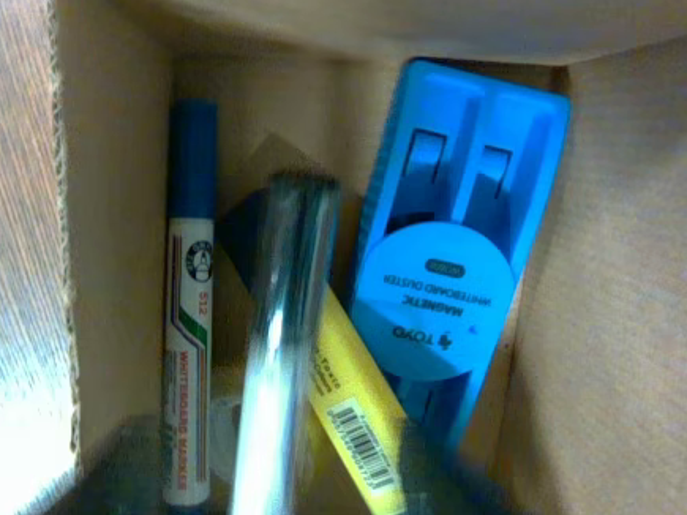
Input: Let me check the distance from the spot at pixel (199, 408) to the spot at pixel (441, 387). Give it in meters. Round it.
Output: ~0.09m
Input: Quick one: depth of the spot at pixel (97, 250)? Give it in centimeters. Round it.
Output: 10cm, roughly.
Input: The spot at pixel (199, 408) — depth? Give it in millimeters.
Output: That's 164mm.
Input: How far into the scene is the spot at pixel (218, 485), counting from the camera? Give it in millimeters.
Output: The depth is 182mm.
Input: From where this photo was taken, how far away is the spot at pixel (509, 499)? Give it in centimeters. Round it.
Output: Around 22cm.
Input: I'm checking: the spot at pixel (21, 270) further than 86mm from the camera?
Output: Yes.
